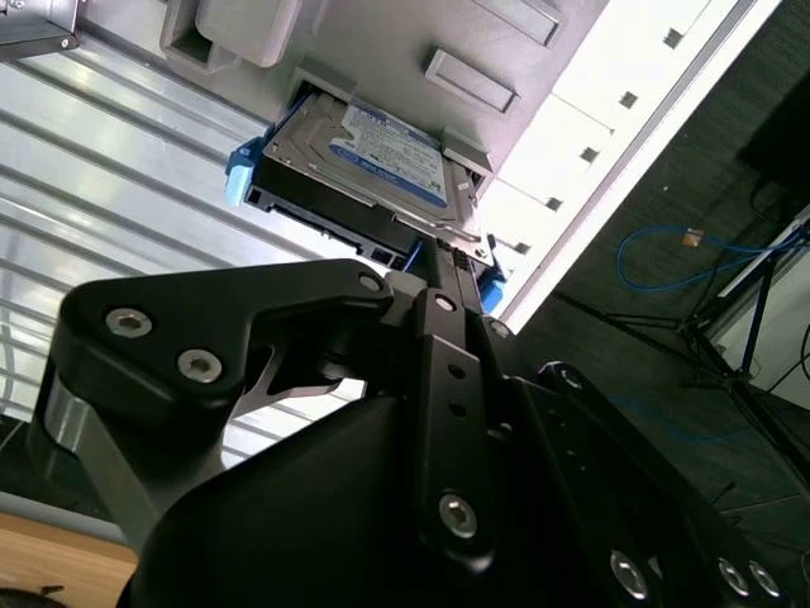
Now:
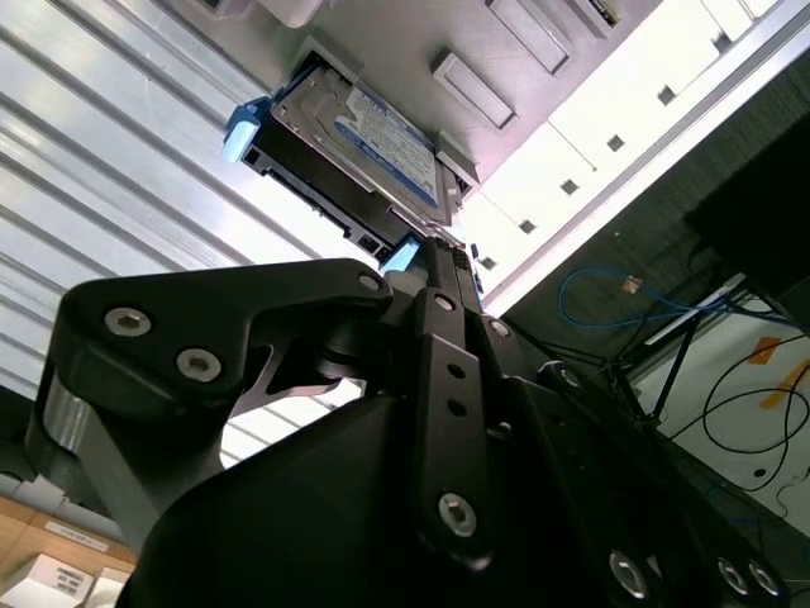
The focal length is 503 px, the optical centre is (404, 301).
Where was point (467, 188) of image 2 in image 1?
[480, 178]
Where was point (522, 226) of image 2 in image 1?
[548, 204]
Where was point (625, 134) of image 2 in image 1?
[637, 89]
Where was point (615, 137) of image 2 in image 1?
[627, 94]
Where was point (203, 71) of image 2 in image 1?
[211, 122]
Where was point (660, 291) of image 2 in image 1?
[725, 239]
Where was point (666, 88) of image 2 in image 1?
[671, 30]
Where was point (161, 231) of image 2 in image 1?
hidden
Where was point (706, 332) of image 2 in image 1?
[786, 272]
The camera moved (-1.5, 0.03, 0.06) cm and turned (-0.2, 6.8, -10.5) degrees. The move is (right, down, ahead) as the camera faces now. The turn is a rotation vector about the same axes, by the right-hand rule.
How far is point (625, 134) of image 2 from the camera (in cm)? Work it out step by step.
Same point in image 1: (637, 89)
Lens distortion: small
Without the rotation = (637, 89) rotated by (0.2, -6.8, 10.5) degrees = (601, 136)
Shift in x = 601 − 625 = -24 px
Pixels from centre = 601 − 404 = 197 px
Depth = (focal length × move right − pixels from centre × move ahead) / shift = (503 × (-1.5) − 197 × 0.06) / (-24) = (-754.5 − 11.82) / (-24) = -766.32 / (-24) = 31.9 cm
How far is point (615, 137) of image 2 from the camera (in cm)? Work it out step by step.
Same point in image 1: (627, 94)
Lens distortion: small
Without the rotation = (627, 94) rotated by (0.2, -6.8, 10.5) degrees = (591, 139)
Shift in x = 591 − 615 = -24 px
Pixels from centre = 591 − 404 = 187 px
Depth = (focal length × move right − pixels from centre × move ahead) / shift = (503 × (-1.5) − 187 × 0.06) / (-24) = (-754.5 − 11.22) / (-24) = -765.72 / (-24) = 31.9 cm
